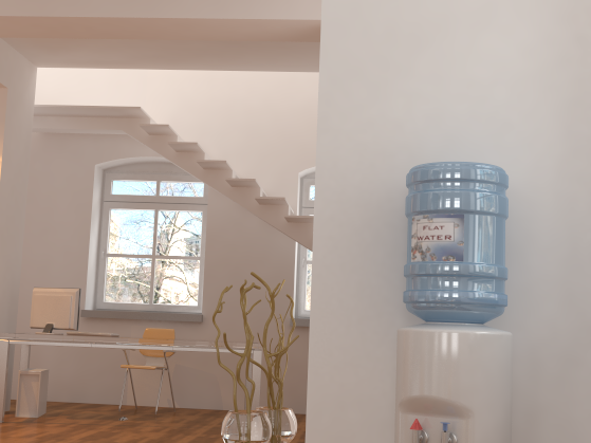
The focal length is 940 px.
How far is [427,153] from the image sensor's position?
3.78 metres

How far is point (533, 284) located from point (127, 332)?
7175 millimetres

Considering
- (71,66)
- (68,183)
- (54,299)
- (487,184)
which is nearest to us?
(487,184)

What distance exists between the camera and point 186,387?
33.2ft

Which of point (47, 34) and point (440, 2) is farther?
point (47, 34)

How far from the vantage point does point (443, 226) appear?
332 cm

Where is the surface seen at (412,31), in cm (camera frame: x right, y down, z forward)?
(48, -78, 384)

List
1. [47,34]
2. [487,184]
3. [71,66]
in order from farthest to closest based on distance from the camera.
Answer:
[71,66], [47,34], [487,184]

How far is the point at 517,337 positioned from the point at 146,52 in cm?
589

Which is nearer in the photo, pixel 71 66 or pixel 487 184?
pixel 487 184

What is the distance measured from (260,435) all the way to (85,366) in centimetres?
694

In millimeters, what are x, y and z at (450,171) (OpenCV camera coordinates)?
(549, -176, 3319)

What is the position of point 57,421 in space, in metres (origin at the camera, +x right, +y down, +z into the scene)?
(-2.08, 1.75, 8.22)

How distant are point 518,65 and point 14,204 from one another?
627cm

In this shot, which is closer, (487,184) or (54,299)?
(487,184)

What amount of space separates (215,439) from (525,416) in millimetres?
4181

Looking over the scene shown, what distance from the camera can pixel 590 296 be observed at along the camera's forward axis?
144 inches

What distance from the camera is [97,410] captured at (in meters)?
9.37

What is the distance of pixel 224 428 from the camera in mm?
3710

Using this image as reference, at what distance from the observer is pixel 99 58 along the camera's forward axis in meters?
8.99

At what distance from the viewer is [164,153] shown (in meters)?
9.75

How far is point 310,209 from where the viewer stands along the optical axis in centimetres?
1058

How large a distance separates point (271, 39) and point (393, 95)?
3239 millimetres
